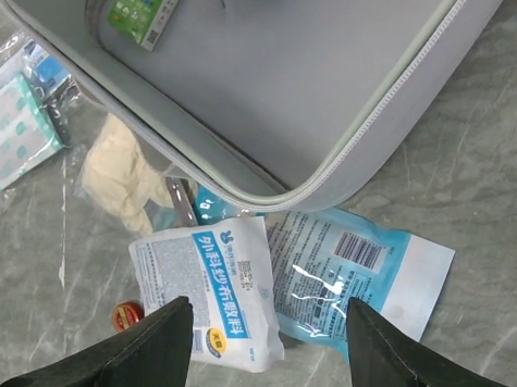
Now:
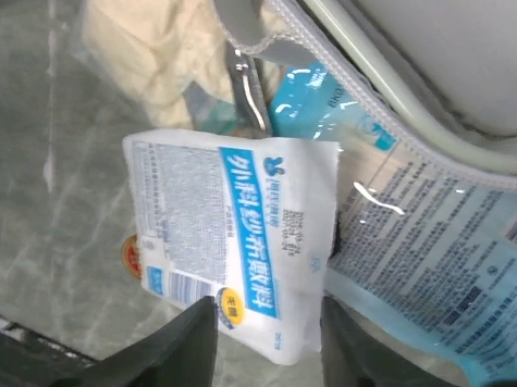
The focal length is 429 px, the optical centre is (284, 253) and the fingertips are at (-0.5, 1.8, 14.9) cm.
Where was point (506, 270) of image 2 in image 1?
[338, 273]
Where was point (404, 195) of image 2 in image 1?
[275, 241]
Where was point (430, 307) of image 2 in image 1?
[304, 307]
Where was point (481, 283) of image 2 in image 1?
[326, 284]
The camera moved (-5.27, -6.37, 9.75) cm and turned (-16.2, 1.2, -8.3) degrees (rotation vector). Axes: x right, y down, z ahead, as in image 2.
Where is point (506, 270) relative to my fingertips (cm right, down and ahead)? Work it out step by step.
In image 1: (338, 273)
Lens distortion: small
Corrected for the turn = (338, 273) rotated by (16.2, -1.2, 8.3) degrees = (336, 158)
Disparity in x = 336 − 506 = -170 px
Pixels from centre = 336 − 284 = 52 px
Depth = (focal length × move right − pixels from centre × move ahead) / disparity = (429 × (-5.27) − 52 × 9.75) / (-170) = (-2260.83 − 507) / (-170) = -2767.83 / (-170) = 16.3 cm
Right of the camera = (x − centre x) × depth / focal length = (506 − 284) × 16.3 / 429 = 8.4 cm
Down from the camera = (y − centre y) × depth / focal length = (270 − 253) × 16.3 / 429 = 0.6 cm
From the fingertips = (right, down, depth) − fingertips = (8.4, 0.6, 16.3) − (-0.5, 1.8, 14.9) = (8.9, -1.2, 1.4) cm
If I closed now, would that point be between the fingertips? no
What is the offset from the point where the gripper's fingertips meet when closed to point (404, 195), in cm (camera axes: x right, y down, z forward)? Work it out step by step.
In image 1: (275, 241)
Lens distortion: small
Corrected for the turn = (275, 241) rotated by (16.2, -1.2, 8.3) degrees = (276, 114)
Disparity in x = 276 − 404 = -128 px
Pixels from centre = 276 − 284 = -8 px
Depth = (focal length × move right − pixels from centre × move ahead) / disparity = (429 × (-5.27) − (-8) × 9.75) / (-128) = (-2260.83 − (-78)) / (-128) = -2182.83 / (-128) = 17.1 cm
Right of the camera = (x − centre x) × depth / focal length = (404 − 284) × 17.1 / 429 = 4.8 cm
Down from the camera = (y − centre y) × depth / focal length = (195 − 253) × 17.1 / 429 = -2.3 cm
From the fingertips = (right, down, depth) − fingertips = (4.8, -2.3, 17.1) − (-0.5, 1.8, 14.9) = (5.3, -4.1, 2.2) cm
If I closed now, would that point be between the fingertips? no
